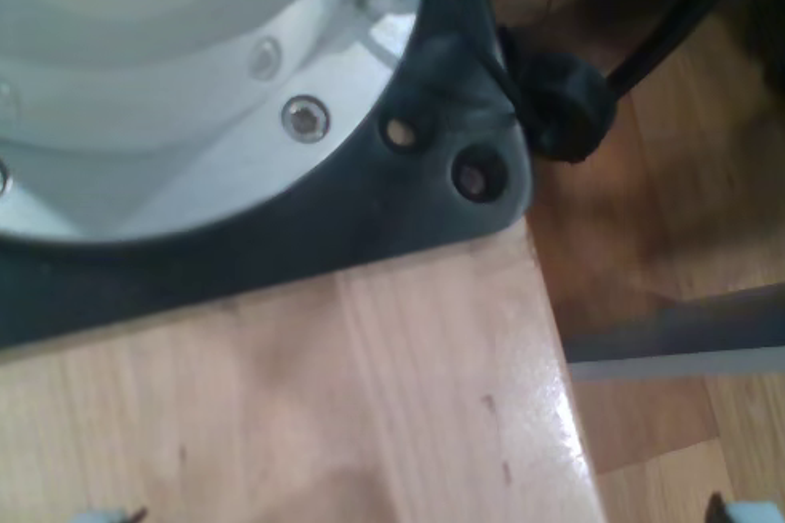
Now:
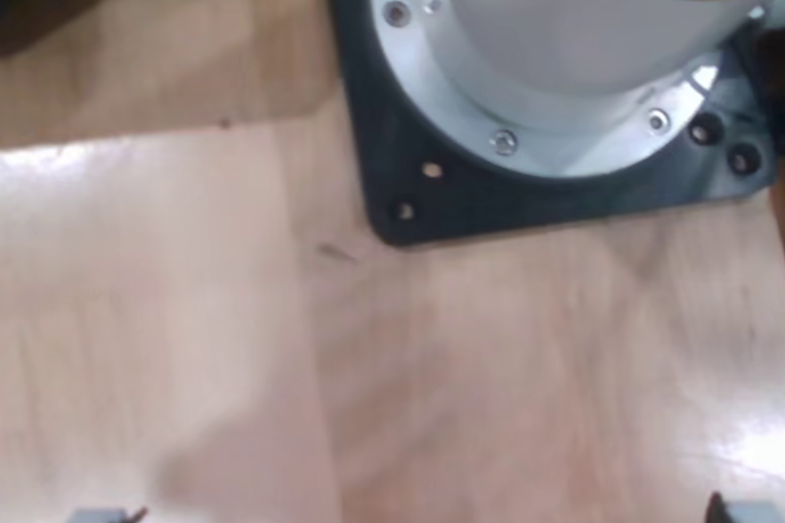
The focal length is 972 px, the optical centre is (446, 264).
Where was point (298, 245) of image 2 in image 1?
out of view
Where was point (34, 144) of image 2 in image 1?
out of view
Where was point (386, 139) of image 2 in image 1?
out of view
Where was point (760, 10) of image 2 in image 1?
moved
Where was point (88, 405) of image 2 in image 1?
out of view
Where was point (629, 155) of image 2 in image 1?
[224, 194]
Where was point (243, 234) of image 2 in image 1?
out of view
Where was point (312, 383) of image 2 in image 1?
out of view
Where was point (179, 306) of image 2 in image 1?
out of view
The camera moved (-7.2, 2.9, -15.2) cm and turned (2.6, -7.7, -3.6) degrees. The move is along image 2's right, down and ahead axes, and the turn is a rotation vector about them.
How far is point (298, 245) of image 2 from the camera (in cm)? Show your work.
Match in image 1: out of view, so can't triangulate
Depth ≈ 31.6 cm
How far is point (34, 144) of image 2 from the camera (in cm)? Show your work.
Match in image 1: out of view, so can't triangulate
Depth ≈ 30.4 cm
